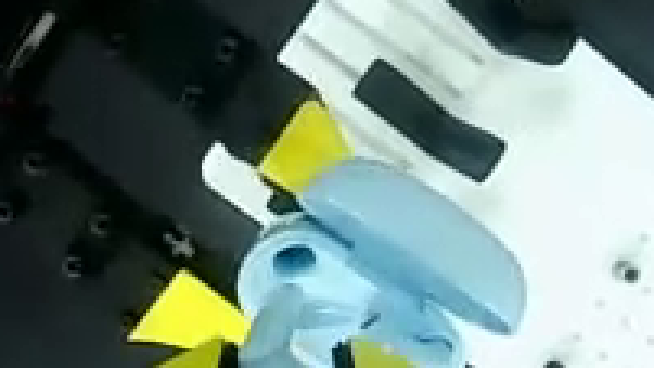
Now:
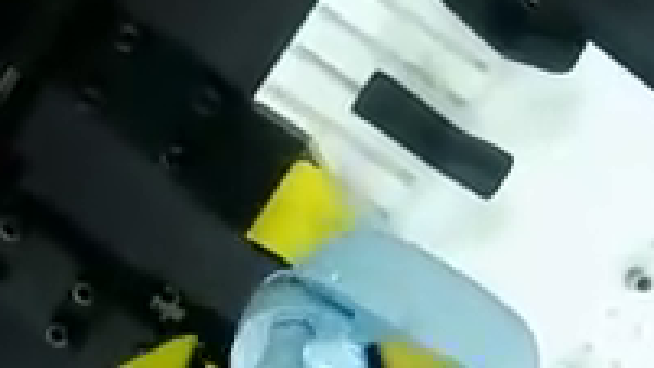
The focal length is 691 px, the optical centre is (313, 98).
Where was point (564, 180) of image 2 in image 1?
[556, 169]
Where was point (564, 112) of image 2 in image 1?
[556, 104]
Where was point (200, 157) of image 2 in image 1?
[217, 99]
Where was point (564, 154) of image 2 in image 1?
[556, 144]
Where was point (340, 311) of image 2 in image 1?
[339, 231]
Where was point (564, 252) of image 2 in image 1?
[554, 242]
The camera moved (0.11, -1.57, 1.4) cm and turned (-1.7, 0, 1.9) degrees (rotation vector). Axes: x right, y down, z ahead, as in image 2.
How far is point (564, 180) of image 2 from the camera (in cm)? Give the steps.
Match in image 1: (556, 169)
Lens distortion: too large to triangulate
Depth ≈ 29.9 cm
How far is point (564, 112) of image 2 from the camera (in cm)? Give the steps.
Match in image 1: (556, 104)
Lens distortion: too large to triangulate
Depth ≈ 29.9 cm
